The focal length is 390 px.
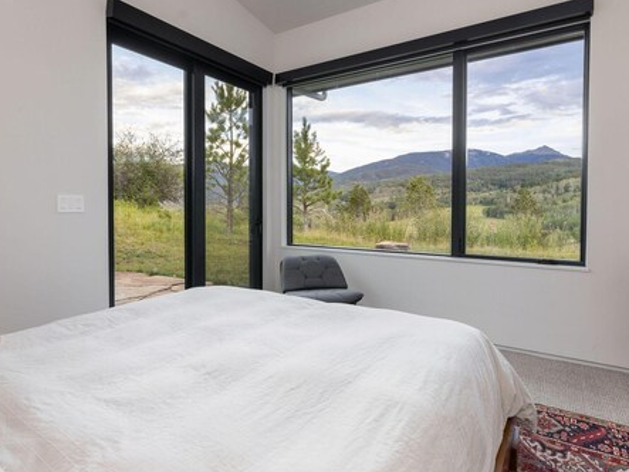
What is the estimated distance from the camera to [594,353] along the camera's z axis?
9.90 feet

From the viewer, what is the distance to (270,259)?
4.52m

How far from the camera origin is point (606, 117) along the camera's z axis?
2896 mm

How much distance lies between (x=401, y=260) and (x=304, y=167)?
1527 mm

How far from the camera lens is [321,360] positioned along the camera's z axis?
1.31 metres

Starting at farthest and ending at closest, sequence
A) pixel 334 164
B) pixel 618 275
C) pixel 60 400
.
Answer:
pixel 334 164, pixel 618 275, pixel 60 400

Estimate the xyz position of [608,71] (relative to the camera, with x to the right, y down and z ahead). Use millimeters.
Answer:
(2092, -1177, 2871)

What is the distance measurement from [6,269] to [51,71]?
50.1 inches

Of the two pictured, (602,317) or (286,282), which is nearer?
(602,317)

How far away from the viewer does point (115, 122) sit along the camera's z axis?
2.95 metres

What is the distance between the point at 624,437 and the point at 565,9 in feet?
9.14

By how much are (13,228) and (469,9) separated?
3.78 m

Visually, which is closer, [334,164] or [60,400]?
[60,400]

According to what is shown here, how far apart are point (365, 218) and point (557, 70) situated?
2.02 metres

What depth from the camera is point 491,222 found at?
3.44 metres

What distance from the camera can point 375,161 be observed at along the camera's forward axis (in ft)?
13.2

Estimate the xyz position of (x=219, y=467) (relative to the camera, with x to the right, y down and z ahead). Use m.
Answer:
(-0.19, 0.45, 0.79)

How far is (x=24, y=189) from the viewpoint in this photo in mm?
2347

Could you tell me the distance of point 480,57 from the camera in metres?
3.42

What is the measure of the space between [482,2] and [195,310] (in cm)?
332

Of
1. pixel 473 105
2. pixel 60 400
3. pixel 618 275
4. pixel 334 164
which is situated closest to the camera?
pixel 60 400

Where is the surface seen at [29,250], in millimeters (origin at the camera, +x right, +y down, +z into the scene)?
(-1780, 90, 2387)
